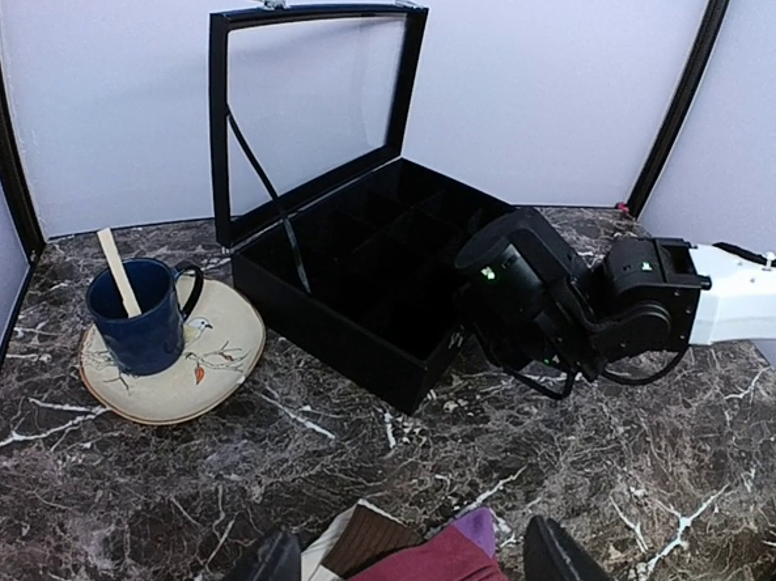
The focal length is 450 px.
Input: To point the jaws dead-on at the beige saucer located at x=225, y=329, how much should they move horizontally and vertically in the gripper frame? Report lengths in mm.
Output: Left 192 mm, then down 122 mm
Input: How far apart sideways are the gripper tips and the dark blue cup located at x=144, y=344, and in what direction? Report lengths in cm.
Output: Left 23.6 cm
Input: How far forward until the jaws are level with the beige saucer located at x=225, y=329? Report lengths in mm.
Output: 347 mm
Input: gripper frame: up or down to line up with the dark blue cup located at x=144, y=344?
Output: Down
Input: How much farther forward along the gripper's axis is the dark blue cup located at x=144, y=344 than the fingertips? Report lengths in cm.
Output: 25.6 cm
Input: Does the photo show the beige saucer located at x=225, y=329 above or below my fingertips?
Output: Above
